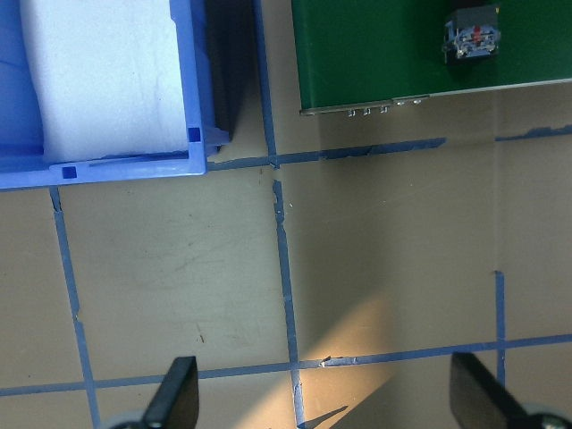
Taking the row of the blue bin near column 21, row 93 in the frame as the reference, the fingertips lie below it.
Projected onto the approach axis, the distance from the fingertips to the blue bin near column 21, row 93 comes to 0.243 metres.
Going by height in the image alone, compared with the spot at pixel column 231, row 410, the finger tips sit higher.
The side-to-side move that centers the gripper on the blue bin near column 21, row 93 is 0.265 metres to the left.
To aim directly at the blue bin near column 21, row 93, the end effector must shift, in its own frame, up.
